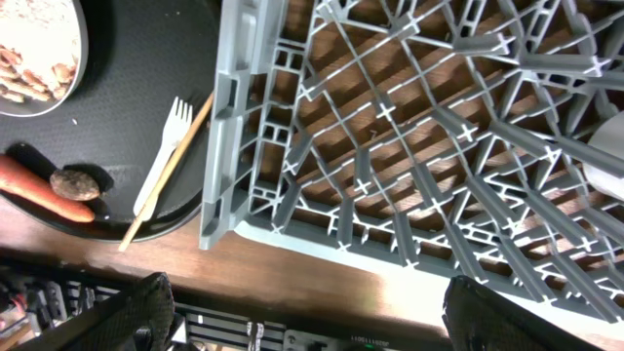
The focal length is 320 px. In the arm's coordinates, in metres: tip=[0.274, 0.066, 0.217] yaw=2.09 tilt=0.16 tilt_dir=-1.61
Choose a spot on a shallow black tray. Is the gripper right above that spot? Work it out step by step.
Shallow black tray: pixel (152, 35)
Where the gripper would land: (342, 133)
Offset right in the image ≈ -0.182 m
Offset up in the image ≈ 0.089 m
Image right, in the arm's axes = (cos(yaw), sin(yaw)) = (cos(2.09), sin(2.09)) = (-0.496, 0.868)
Image up, in the arm's axes = (-sin(yaw), cos(yaw)) = (-0.868, -0.496)
Move = offset right × image right + offset up × image up = -0.182 × (-0.496, 0.868) + 0.089 × (-0.868, -0.496) = (0.013, -0.202) m
New position = tip + move = (0.274, 0.066) + (0.013, -0.202) = (0.287, -0.136) m
Distance to move = √(0.013² + (-0.202)²) = 0.202 m
Lined up (within 0.02 m)? 0.202 ≥ 0.02, so no
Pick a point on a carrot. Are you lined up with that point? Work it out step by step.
Carrot: pixel (20, 181)
Where the gripper would land: (342, 133)
Offset right in the image ≈ -0.360 m
Offset up in the image ≈ -0.063 m
Image right, in the arm's axes = (cos(yaw), sin(yaw)) = (cos(2.09), sin(2.09)) = (-0.496, 0.868)
Image up, in the arm's axes = (-sin(yaw), cos(yaw)) = (-0.868, -0.496)
Move = offset right × image right + offset up × image up = -0.360 × (-0.496, 0.868) + (-0.063) × (-0.868, -0.496) = (0.233, -0.281) m
New position = tip + move = (0.274, 0.066) + (0.233, -0.281) = (0.507, -0.215) m
Distance to move = √(0.233² + (-0.281)²) = 0.365 m
Lined up (within 0.02 m)? 0.365 ≥ 0.02, so no
